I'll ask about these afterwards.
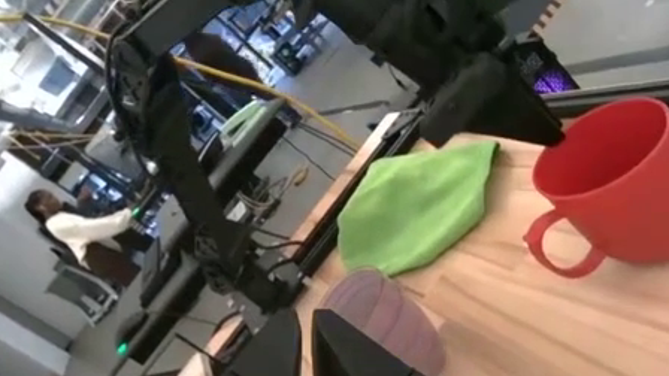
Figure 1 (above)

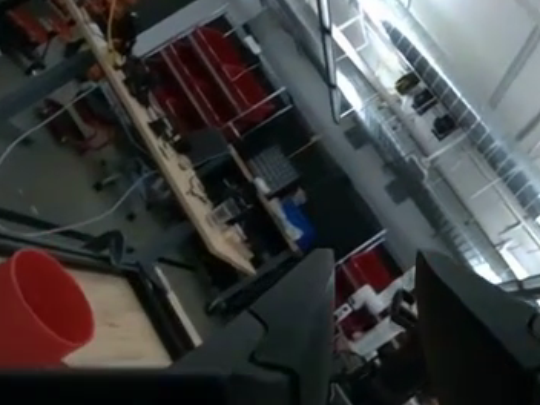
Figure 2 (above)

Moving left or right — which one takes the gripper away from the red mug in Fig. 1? Left
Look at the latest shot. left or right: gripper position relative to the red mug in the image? Right
